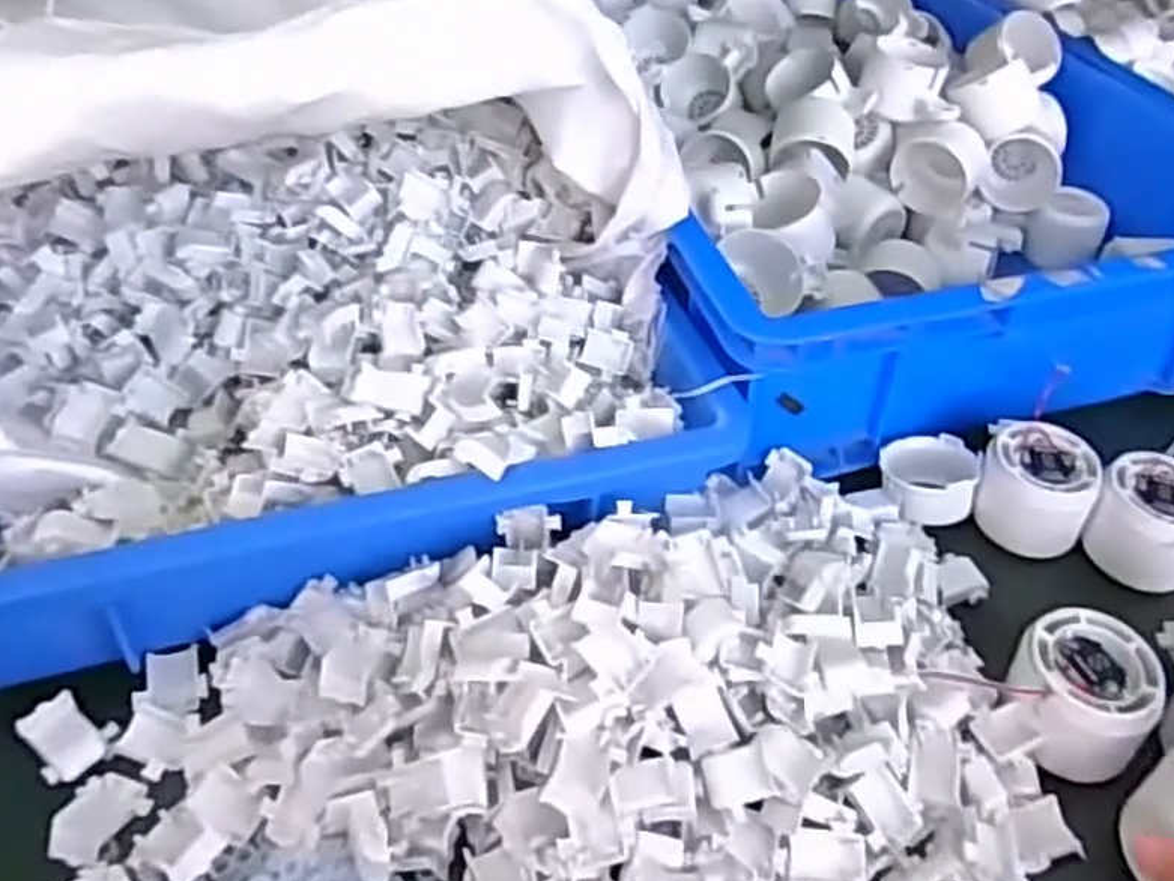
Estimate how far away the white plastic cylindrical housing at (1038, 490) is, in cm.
55.0
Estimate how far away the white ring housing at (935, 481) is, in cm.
55.6
